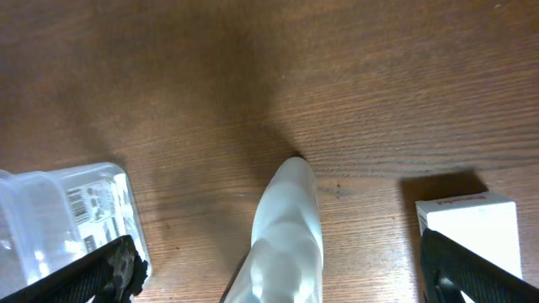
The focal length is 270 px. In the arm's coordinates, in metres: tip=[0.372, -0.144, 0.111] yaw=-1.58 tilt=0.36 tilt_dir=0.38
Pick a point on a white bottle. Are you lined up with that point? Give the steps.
White bottle: pixel (275, 245)
Spot straight below the gripper: (269, 242)
Offset right in the image ≈ 0.003 m
Offset up in the image ≈ 0.000 m
Image right, in the arm's axes = (cos(yaw), sin(yaw)) = (cos(-1.58), sin(-1.58)) = (-0.009, -1.000)
Image up, in the arm's axes = (-sin(yaw), cos(yaw)) = (1.000, -0.009)
Move = offset right * image right + offset up * image up = 0.003 * (-0.009, -1.000) + 0.000 * (1.000, -0.009) = (0.000, -0.003) m
Target = tip + move = (0.372, -0.144) + (0.000, -0.003) = (0.372, -0.147) m
Length of the move = sqrt(0.000^2 + (-0.003)^2) = 0.003 m
Lined up (within 0.02 m)? 0.003 < 0.02, so yes
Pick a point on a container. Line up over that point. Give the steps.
Container: pixel (68, 209)
Spot straight below the gripper: (269, 242)
Offset right in the image ≈ -0.130 m
Offset up in the image ≈ -0.009 m, ignoring height (the point only appears above the landing spot because of the viewpoint)
Image right, in the arm's axes = (cos(yaw), sin(yaw)) = (cos(-1.58), sin(-1.58)) = (-0.009, -1.000)
Image up, in the arm's axes = (-sin(yaw), cos(yaw)) = (1.000, -0.009)
Move = offset right * image right + offset up * image up = -0.130 * (-0.009, -1.000) + (-0.009) * (1.000, -0.009) = (-0.008, 0.130) m
Target = tip + move = (0.372, -0.144) + (-0.008, 0.130) = (0.364, -0.014) m
Length of the move = sqrt((-0.008)^2 + 0.130^2) = 0.130 m
Lined up to begin with (within 0.02 m)? 0.130 >= 0.02, so no
